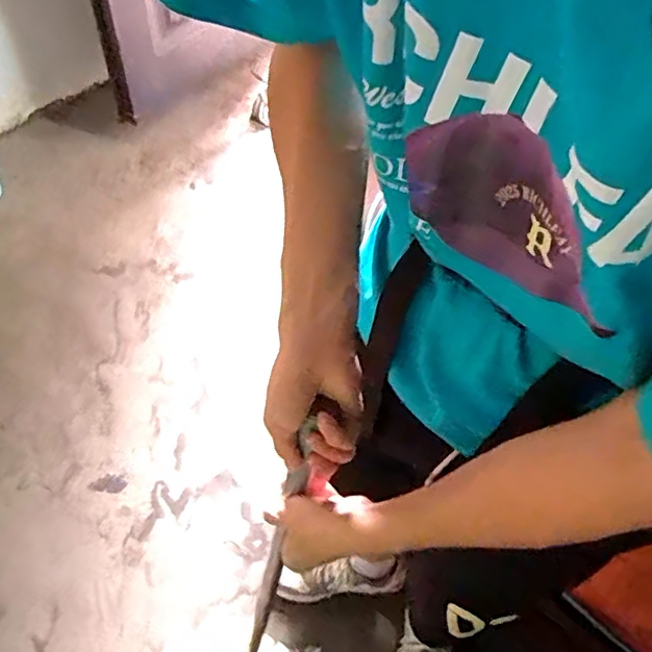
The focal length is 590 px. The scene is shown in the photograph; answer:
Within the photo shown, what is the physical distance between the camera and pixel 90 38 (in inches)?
79.27

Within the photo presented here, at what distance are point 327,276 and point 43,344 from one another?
120.7 centimetres

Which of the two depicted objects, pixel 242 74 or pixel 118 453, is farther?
pixel 242 74

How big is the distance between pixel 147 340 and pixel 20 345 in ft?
0.99

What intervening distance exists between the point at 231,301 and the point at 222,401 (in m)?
0.28

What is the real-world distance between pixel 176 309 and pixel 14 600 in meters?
0.72

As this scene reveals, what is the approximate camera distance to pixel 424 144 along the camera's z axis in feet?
0.99

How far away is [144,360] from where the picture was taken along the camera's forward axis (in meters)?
1.41

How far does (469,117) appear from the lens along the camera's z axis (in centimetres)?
27.5

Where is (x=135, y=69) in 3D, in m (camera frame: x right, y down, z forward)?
(-0.520, -0.704, 1.586)

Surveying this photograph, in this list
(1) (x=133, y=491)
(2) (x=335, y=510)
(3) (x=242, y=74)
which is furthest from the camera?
(3) (x=242, y=74)

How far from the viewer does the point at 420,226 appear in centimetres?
34.4

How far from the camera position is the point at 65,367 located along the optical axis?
4.540 feet

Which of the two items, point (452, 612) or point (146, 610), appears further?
point (146, 610)

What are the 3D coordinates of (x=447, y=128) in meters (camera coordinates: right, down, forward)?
(0.058, -0.094, 0.285)

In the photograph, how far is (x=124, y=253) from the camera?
1.56 metres

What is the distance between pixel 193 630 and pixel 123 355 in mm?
635

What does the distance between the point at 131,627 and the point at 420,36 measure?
45.96 inches

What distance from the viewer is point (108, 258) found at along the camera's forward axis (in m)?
1.52

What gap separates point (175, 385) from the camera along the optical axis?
1380 mm

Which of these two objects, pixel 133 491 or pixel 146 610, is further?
pixel 133 491

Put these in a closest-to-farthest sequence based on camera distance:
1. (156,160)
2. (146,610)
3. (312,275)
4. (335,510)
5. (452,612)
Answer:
(312,275)
(335,510)
(452,612)
(146,610)
(156,160)

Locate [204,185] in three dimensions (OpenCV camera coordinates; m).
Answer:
(-0.353, -0.408, 1.703)
